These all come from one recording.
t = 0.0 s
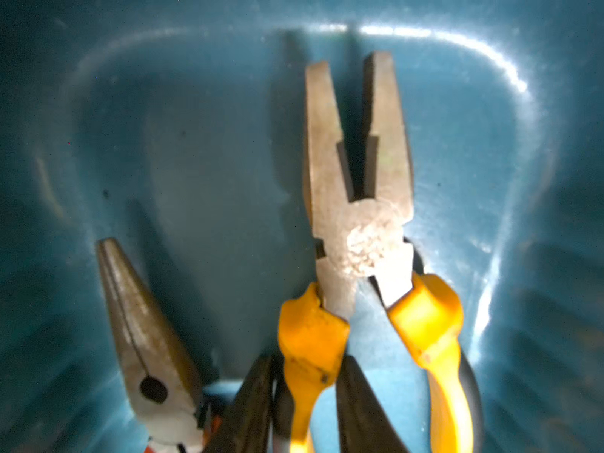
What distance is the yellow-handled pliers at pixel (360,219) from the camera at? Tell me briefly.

Its depth is about 5.9 cm.

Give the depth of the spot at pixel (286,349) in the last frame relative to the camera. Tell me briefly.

About 6.9 cm.

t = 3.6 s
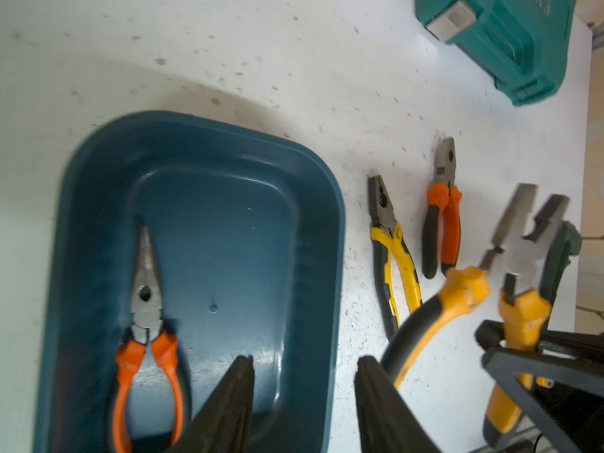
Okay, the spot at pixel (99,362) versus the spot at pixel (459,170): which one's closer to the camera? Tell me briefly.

Looks like the spot at pixel (99,362).

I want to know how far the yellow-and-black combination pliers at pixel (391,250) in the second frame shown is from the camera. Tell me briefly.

Depth: 27.9 cm.

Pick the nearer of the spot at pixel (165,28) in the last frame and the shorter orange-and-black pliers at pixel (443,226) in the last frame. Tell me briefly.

Looks like the spot at pixel (165,28) in the last frame.

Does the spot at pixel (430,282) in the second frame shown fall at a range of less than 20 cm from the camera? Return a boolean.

false

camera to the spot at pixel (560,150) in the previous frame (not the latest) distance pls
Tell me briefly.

I'd estimate 6.8 cm.

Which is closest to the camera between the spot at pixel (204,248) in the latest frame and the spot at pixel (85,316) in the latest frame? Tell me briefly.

I'd say the spot at pixel (85,316) in the latest frame.

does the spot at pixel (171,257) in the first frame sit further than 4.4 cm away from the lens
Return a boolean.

true

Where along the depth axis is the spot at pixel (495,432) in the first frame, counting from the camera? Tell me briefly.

Close to 9.7 cm.

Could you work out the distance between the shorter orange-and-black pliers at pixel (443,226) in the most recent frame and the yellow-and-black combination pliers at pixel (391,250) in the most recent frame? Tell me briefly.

Straight line: 8.5 cm.

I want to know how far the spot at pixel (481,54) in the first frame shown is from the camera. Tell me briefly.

Roughly 6.3 cm from the viewpoint.

